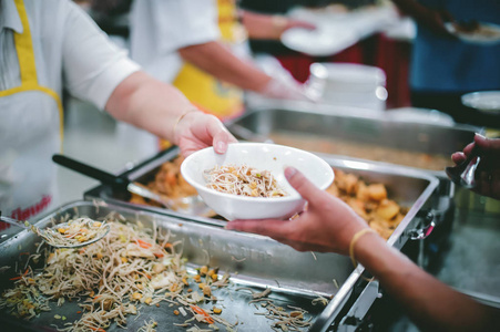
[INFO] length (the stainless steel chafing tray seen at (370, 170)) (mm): 573
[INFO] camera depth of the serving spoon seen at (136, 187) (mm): 1056
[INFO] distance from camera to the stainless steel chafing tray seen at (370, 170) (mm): 1130
